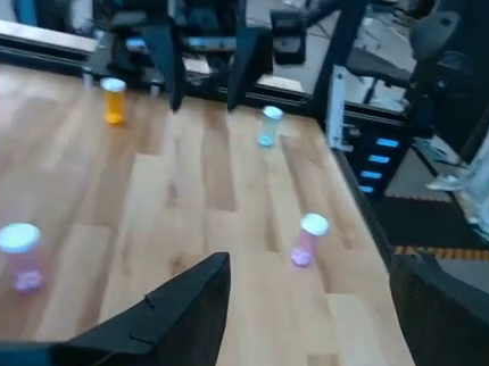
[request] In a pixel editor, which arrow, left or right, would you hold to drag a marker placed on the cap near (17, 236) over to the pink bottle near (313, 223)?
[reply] right
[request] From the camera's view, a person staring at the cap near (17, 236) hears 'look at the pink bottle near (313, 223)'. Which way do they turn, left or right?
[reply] right
